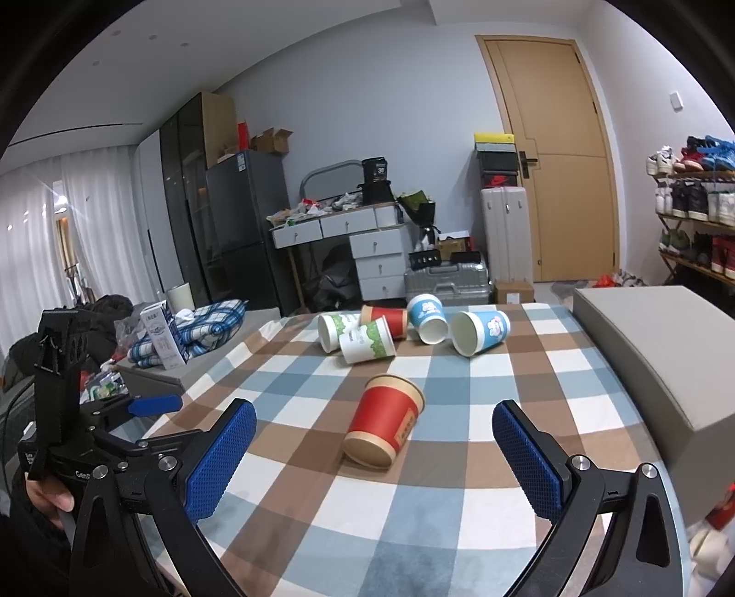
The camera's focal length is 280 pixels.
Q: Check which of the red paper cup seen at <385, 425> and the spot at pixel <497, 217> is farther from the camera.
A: The spot at pixel <497, 217>.
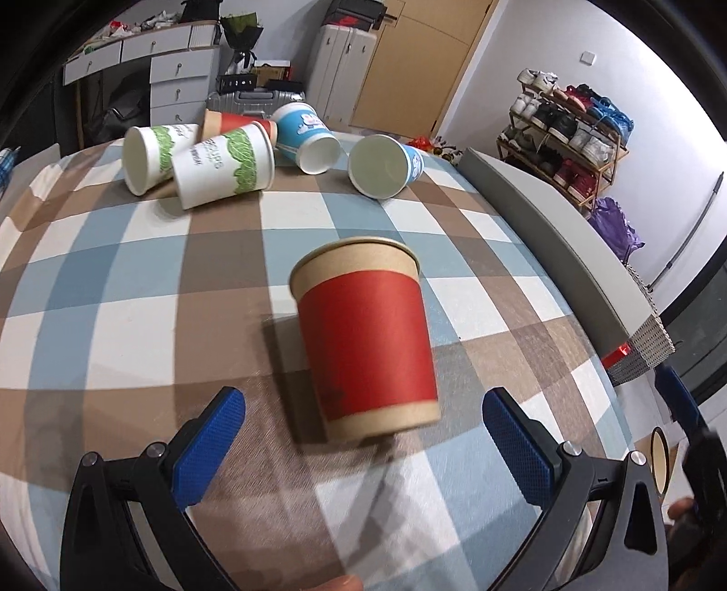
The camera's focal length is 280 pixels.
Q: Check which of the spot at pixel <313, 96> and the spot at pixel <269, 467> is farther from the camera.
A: The spot at pixel <313, 96>.
